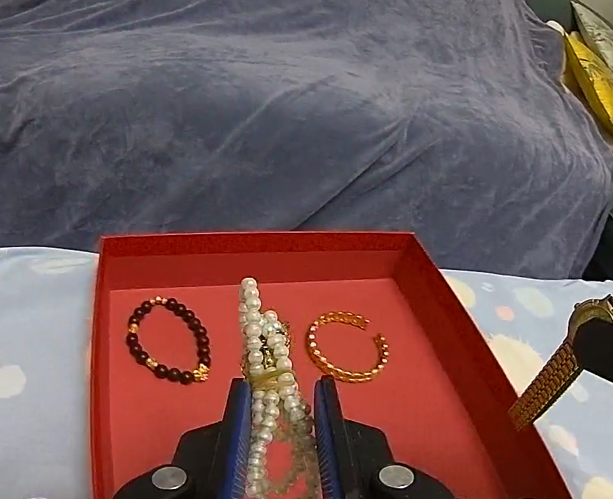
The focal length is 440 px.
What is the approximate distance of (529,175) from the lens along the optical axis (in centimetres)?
90.5

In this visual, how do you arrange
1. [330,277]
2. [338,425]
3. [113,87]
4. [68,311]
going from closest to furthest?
[338,425]
[68,311]
[330,277]
[113,87]

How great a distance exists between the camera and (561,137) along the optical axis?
99.0 centimetres

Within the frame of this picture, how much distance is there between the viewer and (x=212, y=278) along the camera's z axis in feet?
1.06

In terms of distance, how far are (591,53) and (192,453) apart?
1651mm

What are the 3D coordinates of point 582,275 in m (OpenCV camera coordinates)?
(0.795, 0.061, 1.098)

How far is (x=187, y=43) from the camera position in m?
0.80

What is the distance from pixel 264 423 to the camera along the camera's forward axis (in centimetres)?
11.6

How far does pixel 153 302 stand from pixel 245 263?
0.07m

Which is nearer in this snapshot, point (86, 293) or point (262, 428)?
point (262, 428)

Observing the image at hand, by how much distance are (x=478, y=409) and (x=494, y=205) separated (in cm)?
71.8

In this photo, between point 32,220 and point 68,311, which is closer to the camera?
point 68,311

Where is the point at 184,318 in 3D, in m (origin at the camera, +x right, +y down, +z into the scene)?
(-0.084, 0.047, 0.296)

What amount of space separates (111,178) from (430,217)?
60.2 cm

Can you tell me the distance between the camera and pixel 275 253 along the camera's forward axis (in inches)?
12.86

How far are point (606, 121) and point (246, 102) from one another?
3.554 ft

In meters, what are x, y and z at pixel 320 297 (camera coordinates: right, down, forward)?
(0.011, 0.037, 0.344)

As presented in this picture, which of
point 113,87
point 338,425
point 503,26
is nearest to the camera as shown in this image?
point 338,425

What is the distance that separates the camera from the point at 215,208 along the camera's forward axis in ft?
2.46

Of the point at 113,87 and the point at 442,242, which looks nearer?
the point at 113,87

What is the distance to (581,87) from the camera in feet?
3.89

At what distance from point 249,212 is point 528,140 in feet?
2.14

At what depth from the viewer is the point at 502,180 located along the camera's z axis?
34.93 inches
